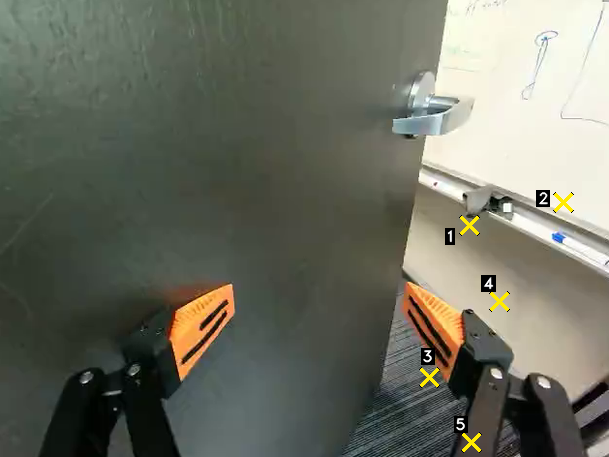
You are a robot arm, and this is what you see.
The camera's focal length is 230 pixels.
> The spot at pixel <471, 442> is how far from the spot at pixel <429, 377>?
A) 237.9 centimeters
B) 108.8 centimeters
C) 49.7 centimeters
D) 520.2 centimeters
B
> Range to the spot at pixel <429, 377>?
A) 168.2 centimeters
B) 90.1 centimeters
B
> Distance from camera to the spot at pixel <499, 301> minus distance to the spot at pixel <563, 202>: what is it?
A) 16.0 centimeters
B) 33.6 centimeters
B
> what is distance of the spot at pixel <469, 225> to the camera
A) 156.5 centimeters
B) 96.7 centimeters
B
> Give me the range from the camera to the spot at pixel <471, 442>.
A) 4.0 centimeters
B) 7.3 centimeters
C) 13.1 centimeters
B
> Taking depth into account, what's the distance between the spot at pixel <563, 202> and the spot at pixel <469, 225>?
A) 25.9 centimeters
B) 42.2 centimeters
B
